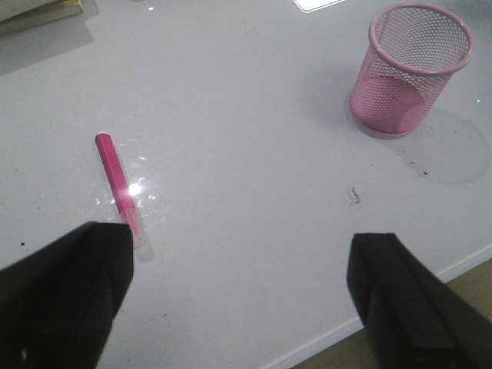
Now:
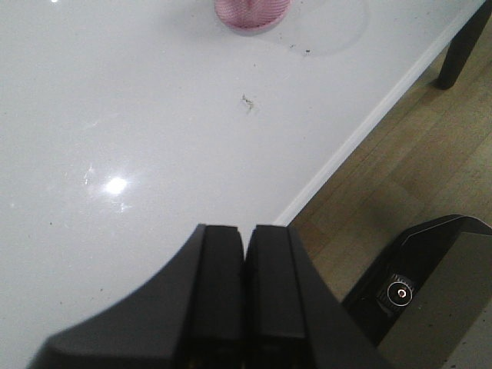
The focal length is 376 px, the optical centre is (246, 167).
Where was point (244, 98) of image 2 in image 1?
[353, 191]
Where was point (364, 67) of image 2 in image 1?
[475, 210]
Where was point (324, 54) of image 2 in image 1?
[439, 182]
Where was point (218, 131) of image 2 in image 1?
[319, 210]
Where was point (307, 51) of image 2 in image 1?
[425, 173]
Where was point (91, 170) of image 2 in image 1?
[190, 196]
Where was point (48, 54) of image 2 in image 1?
[187, 79]
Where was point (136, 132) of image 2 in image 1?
[242, 180]
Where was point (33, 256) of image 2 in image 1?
hidden
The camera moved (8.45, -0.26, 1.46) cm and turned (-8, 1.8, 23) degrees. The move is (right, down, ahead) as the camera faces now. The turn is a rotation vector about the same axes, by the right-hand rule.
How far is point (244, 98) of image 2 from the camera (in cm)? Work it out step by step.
Same point in image 1: (353, 191)
Lens distortion: small
Corrected for the turn = (353, 191) rotated by (8, -1.8, -23) degrees = (332, 98)
Parallax in x = 332 - 244 = 88 px
Pixels from centre = 332 - 246 = 86 px
Depth = (focal length · move right - pixels from centre · move ahead) / parallax = (376 · 8.45 - 86 · 1.46) / 88 = (3177.2 - 125.56) / 88 = 3051.64 / 88 = 34.7 cm
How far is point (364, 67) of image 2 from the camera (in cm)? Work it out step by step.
Same point in image 1: (475, 210)
Lens distortion: small
Corrected for the turn = (475, 210) rotated by (8, -1.8, -23) degrees = (450, 69)
Parallax in x = 450 - 364 = 86 px
Pixels from centre = 450 - 246 = 204 px
Depth = (focal length · move right - pixels from centre · move ahead) / parallax = (376 · 8.45 - 204 · 1.46) / 86 = (3177.2 - 297.84) / 86 = 2879.36 / 86 = 33.5 cm
